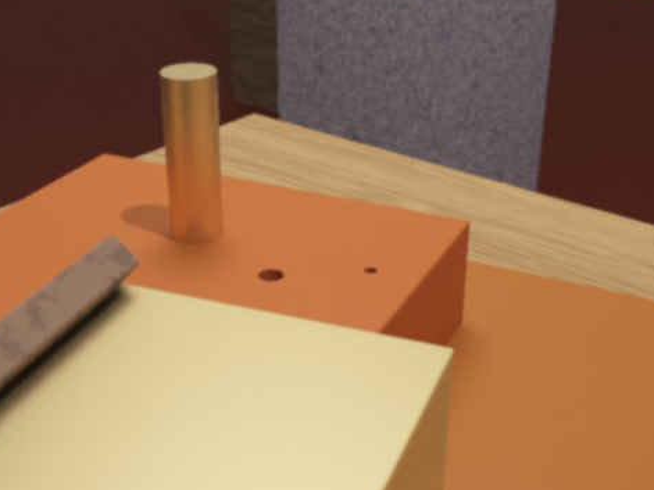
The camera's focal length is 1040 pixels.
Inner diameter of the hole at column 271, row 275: 8 millimeters
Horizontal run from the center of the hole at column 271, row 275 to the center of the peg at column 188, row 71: 38 millimeters
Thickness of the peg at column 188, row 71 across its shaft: 17 millimeters
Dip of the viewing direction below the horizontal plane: 26°
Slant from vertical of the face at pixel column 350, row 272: 90°
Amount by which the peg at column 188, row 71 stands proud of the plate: 54 millimeters
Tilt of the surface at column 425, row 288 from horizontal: 89°
